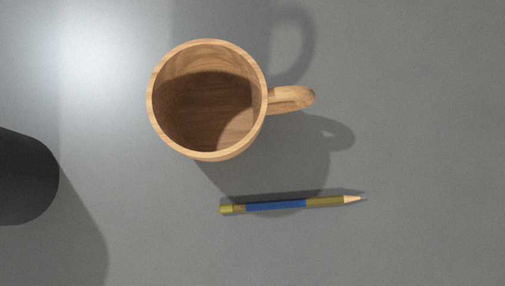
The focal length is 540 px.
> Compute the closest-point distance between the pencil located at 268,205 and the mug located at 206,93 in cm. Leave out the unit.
3.4
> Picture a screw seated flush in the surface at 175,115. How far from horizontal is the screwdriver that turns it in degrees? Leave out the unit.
13
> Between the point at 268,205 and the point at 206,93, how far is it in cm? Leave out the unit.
9.8
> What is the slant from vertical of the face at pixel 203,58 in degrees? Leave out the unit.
3
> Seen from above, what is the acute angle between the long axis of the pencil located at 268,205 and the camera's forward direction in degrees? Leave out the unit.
89
